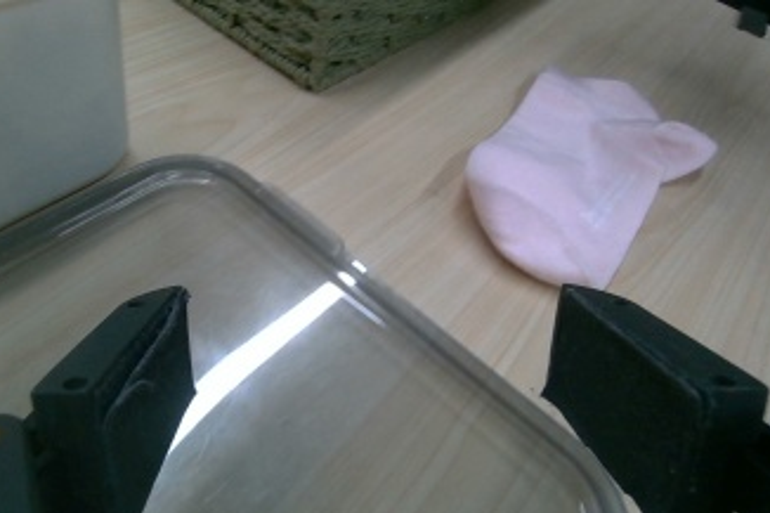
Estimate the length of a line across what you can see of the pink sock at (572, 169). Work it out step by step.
True span ≈ 8.4 cm
Edge pixels: (508, 117), (642, 226)
Span in pixels = sqrt((642 - 508)^2 + (226 - 117)^2) = 173 px
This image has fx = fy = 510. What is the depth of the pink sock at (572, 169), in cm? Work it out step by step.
Depth = focal length * true span / span in pixels = 510 * 8.4 / 173 = 24.8 cm
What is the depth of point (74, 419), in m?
0.07
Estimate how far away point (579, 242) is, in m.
0.21
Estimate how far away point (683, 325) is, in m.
0.20
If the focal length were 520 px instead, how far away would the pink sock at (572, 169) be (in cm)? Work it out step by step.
Depth = focal length * true span / span in pixels = 520 * 8.4 / 173 = 25.2 cm
